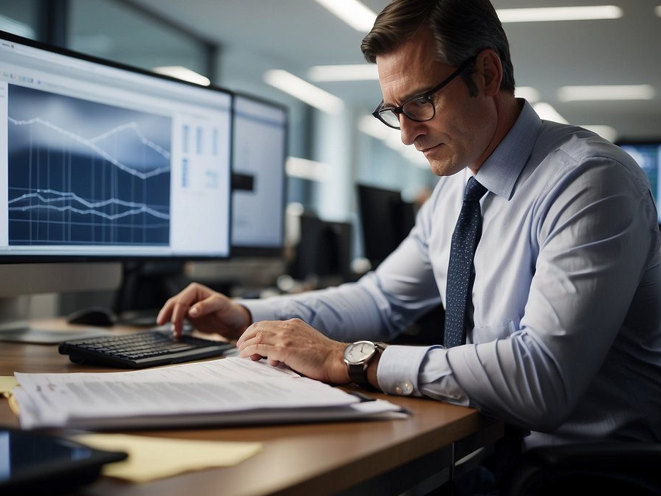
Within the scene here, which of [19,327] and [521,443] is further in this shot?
[19,327]

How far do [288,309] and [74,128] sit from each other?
1.80ft

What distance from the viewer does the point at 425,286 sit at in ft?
4.91

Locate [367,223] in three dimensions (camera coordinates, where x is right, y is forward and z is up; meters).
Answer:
(0.14, 2.58, 0.09)

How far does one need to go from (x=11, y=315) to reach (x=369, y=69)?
6.02m

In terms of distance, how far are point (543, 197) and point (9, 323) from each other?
3.75 ft

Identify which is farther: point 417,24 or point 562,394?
point 417,24

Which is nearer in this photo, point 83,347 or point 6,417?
point 6,417

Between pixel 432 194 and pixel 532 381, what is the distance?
711mm

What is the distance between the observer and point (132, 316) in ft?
5.80

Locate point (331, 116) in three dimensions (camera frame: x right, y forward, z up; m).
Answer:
(0.01, 9.07, 1.73)

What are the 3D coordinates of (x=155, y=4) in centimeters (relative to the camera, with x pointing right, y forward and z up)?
(-139, 549, 195)

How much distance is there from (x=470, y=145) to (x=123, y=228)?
748 mm

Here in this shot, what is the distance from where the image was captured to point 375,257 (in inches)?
103

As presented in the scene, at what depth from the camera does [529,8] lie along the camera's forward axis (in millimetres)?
5252

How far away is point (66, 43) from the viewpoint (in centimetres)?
472

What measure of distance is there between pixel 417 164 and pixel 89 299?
11655 mm

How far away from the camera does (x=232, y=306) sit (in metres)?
1.36

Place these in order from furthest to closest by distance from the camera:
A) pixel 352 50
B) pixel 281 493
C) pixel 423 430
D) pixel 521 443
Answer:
pixel 352 50 > pixel 521 443 > pixel 423 430 > pixel 281 493

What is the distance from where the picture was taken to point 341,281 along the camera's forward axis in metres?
3.10

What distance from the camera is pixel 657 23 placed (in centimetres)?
550

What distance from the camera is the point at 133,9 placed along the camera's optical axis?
5528 mm

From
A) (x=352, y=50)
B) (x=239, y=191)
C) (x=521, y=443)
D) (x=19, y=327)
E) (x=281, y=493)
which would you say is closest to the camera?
(x=281, y=493)
